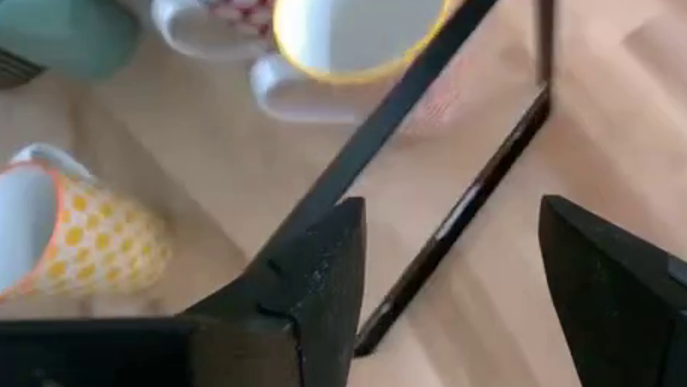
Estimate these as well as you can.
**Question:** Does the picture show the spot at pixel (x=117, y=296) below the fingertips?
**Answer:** yes

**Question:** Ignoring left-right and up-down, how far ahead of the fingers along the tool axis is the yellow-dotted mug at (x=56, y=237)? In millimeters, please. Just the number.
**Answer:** 149

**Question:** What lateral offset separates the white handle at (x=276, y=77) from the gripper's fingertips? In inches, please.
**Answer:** left: 2.9

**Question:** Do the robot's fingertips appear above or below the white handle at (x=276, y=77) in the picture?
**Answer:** below

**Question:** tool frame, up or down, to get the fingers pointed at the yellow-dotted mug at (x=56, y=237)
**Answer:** down

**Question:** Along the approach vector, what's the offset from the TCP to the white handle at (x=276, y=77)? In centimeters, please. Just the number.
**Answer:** 13.2

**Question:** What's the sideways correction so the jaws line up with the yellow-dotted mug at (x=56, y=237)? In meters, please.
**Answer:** left: 0.218

